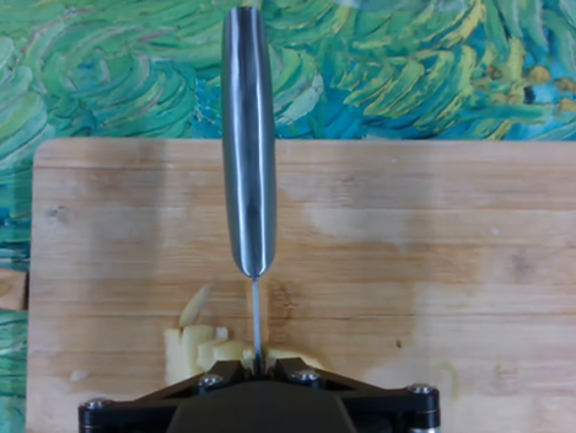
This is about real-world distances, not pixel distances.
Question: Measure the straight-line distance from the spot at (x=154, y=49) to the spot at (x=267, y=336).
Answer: Just about 14.7 cm.

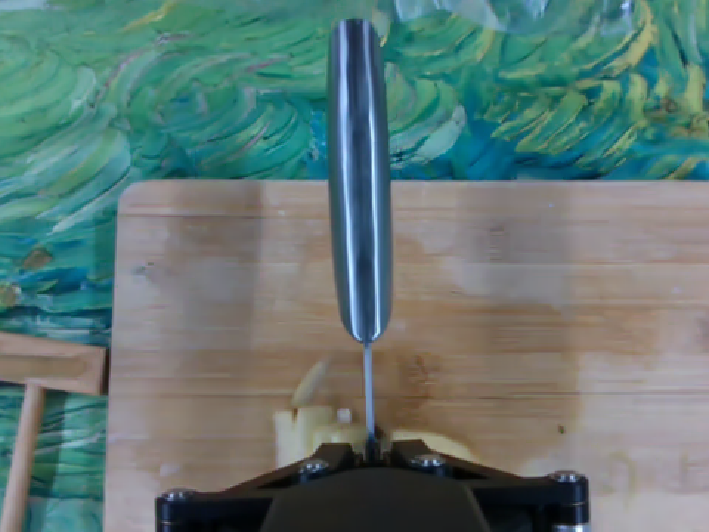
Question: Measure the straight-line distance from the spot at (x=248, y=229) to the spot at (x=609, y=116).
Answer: Just about 15.0 cm.

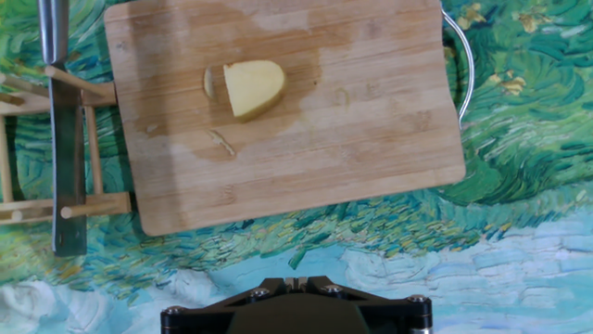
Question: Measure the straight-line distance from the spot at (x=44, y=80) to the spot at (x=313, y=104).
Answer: Just about 28.3 cm.

